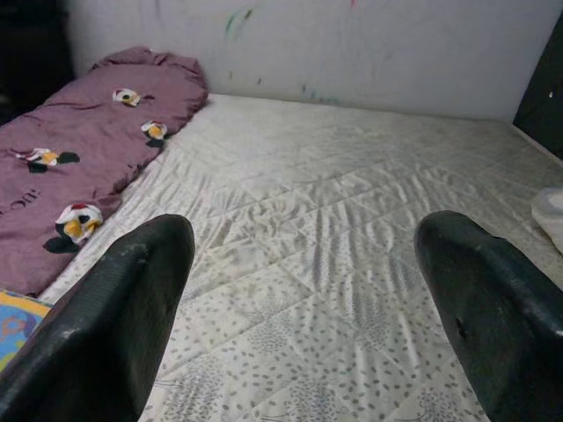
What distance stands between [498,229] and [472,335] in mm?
834

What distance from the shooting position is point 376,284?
61.2 centimetres

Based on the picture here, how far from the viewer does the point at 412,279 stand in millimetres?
629

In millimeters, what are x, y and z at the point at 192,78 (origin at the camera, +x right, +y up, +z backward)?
(-335, 494, -1337)

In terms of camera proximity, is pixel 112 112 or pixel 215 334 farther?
pixel 112 112

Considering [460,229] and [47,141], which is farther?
[47,141]

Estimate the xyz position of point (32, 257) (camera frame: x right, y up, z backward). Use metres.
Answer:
(-0.408, -0.076, -0.585)

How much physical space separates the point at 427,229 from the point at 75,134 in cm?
109.6

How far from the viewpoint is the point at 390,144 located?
1.148 m

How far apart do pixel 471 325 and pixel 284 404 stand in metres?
0.414

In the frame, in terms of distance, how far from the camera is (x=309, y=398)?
43.8 cm

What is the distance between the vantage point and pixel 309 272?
2.054ft

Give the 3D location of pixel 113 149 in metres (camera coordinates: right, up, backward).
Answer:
(-0.441, 0.162, -0.938)

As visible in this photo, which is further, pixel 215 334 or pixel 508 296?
pixel 215 334

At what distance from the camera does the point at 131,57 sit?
4.478ft

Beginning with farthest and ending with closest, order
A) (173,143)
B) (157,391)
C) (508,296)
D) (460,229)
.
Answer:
(173,143) → (157,391) → (460,229) → (508,296)

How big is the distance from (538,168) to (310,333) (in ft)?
3.158

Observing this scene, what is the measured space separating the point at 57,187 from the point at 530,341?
2.886ft

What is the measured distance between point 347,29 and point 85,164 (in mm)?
1008

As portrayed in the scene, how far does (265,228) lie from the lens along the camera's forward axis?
0.725 m

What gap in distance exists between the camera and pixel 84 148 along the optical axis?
36.74 inches

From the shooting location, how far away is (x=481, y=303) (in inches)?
2.73

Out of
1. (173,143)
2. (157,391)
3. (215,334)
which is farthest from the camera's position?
(173,143)
